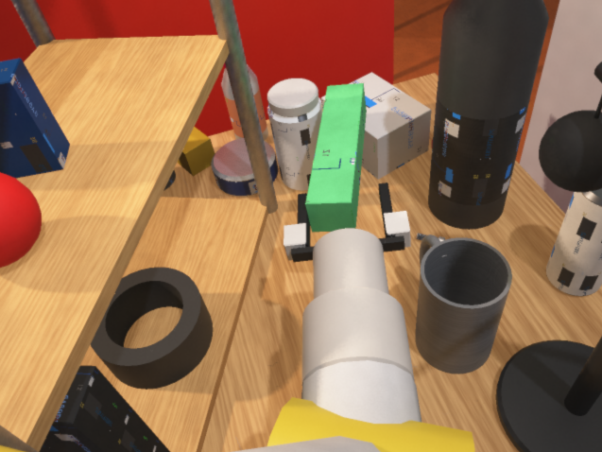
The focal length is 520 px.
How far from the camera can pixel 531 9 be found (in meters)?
0.426

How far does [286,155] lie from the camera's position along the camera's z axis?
2.075ft

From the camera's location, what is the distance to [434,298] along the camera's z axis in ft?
1.383

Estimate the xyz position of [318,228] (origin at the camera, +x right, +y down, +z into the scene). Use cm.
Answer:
(1.6, 0.2, 47.6)

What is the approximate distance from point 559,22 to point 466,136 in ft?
1.512

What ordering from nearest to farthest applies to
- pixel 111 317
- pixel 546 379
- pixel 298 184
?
pixel 546 379 < pixel 111 317 < pixel 298 184

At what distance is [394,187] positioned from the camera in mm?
662

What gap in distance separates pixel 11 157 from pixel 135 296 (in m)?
0.210

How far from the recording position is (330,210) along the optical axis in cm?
45.7

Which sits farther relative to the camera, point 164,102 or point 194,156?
point 194,156

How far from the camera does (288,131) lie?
60.2 centimetres

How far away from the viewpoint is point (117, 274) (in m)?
0.321

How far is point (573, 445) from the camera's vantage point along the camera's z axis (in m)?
0.423

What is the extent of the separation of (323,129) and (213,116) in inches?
19.61

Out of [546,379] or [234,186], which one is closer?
[546,379]

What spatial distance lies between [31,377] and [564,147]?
13.73 inches

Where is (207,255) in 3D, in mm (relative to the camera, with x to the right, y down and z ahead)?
(-108, 34, 607)
